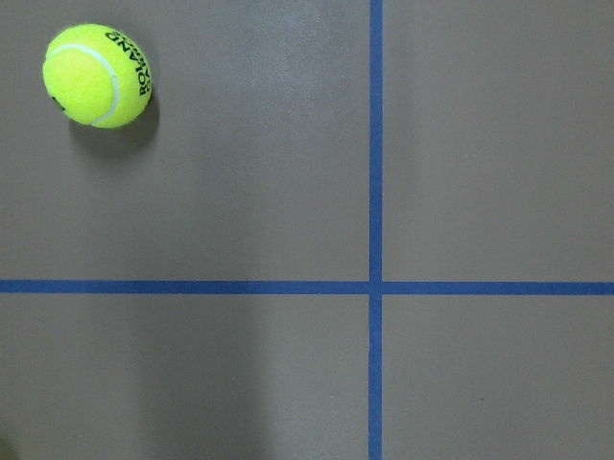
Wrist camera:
Input: Let me know the depth of pixel (509, 201). A rough figure will do.
Output: It's roughly 14in from the lens.
Input: In this image, is pixel (424, 269) over 20in away from the camera? Return a boolean.
Output: false
Input: Can you tell if pixel (248, 39) is more than 20in away from the camera? Return a boolean.
Output: false
Input: Checking: how far is pixel (264, 411) from my camera right now? A rough figure will do.
Output: Roughly 13in from the viewpoint.
Input: what is distance of pixel (234, 398) to the camera
A rough figure will do.
Output: The depth is 13in.
